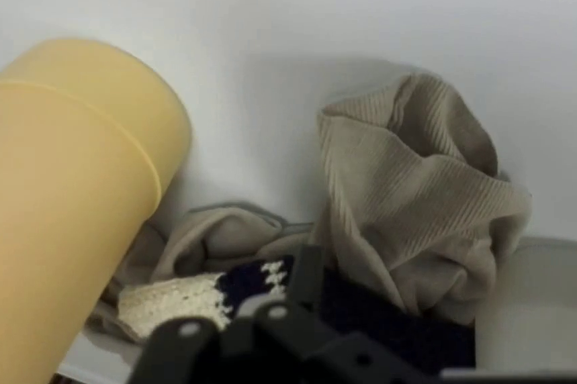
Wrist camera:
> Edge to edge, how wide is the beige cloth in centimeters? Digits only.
10.7
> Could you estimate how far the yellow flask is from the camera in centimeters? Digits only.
19.7
